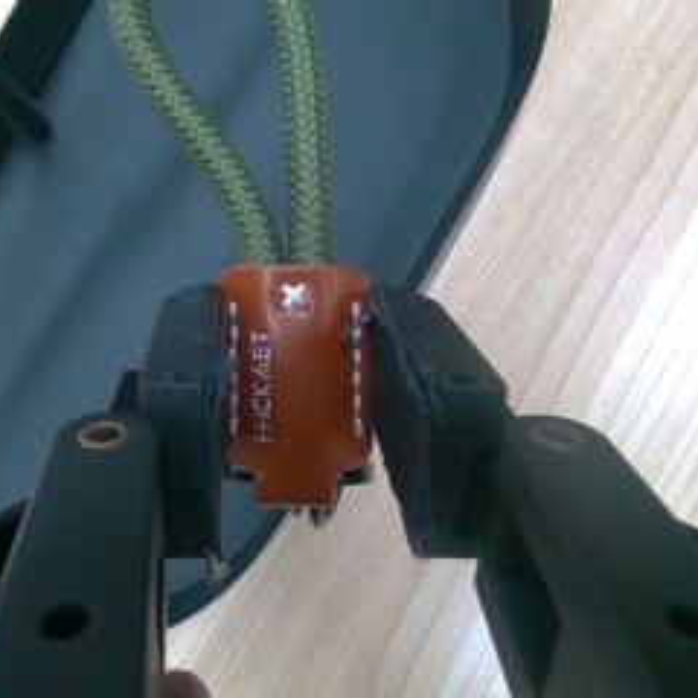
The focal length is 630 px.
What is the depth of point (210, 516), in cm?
8.3
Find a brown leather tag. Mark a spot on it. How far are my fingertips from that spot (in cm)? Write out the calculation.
Where the fingertips would meet: pixel (284, 322), depth ≈ 10.8 cm
Brown leather tag: pixel (295, 341), depth ≈ 9.9 cm
Ahead = object depth - fingertip depth = 9.9 - 10.8 = -0.9 cm
Right of the fingertips ≈ 0.1 cm
Down from the fingertips ≈ 0.3 cm
Total distance = √(ahead² + right² + down²) = √((-0.9)² + 0.1² + 0.3²) = 1.0 cm
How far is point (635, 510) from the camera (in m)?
0.064
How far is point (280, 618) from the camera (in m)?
0.220
